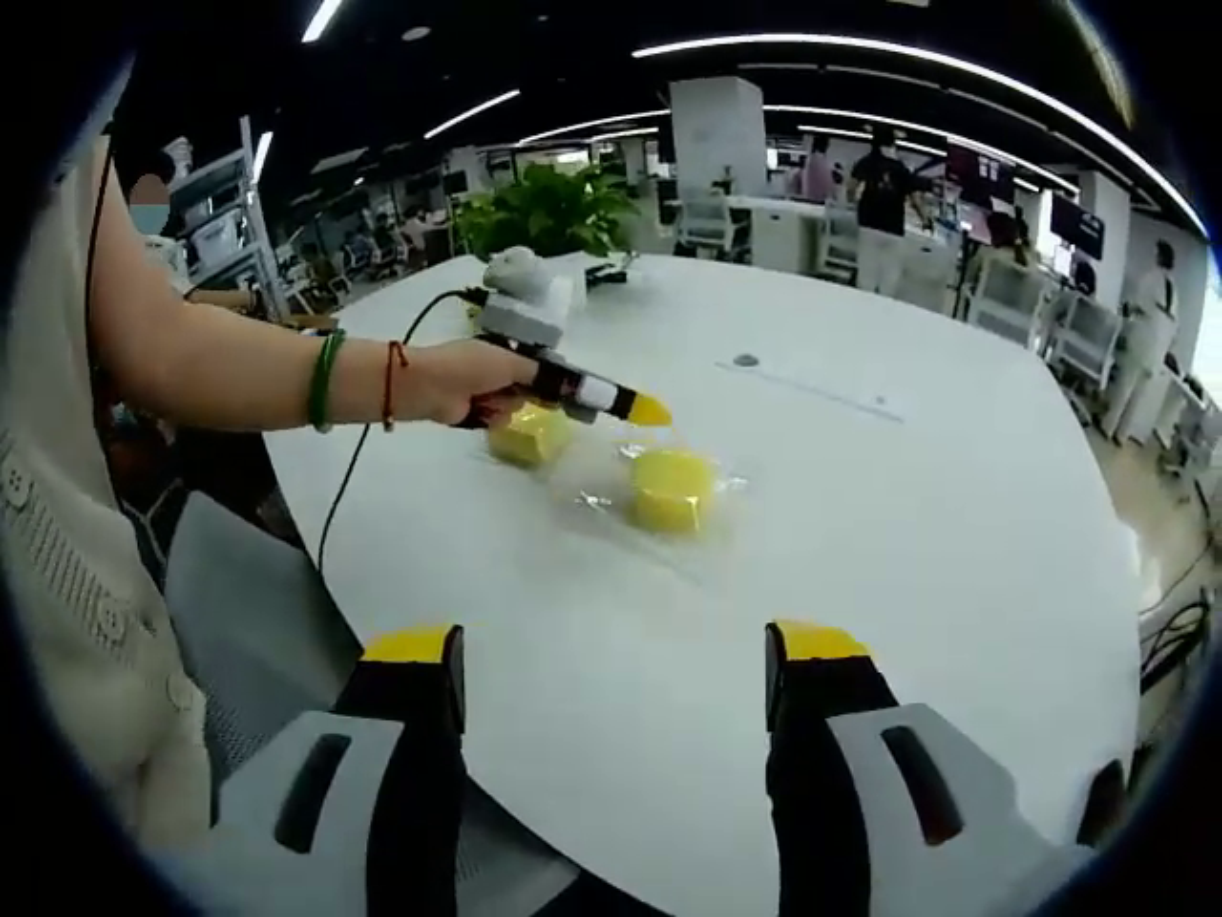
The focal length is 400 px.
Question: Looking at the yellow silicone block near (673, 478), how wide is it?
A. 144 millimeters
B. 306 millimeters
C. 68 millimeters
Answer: C

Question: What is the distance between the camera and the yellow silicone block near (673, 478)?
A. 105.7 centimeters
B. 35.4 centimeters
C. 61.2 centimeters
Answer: B

